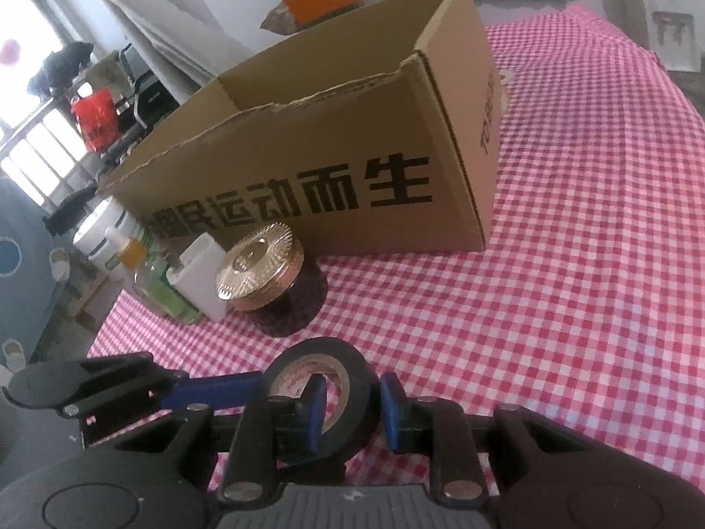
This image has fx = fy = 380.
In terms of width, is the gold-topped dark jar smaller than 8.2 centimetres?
Yes
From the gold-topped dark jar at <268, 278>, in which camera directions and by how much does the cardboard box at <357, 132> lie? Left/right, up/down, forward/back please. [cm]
4.6 to the right, 6.1 up, 3.9 back
